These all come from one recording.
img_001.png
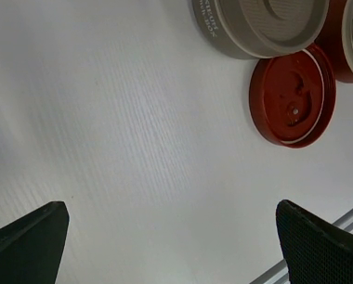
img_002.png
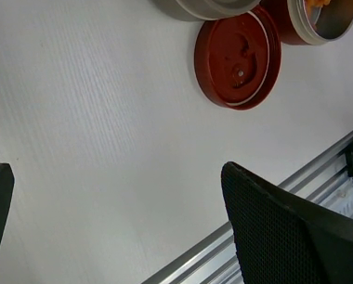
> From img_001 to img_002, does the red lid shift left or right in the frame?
left
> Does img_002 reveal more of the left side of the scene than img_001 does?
no
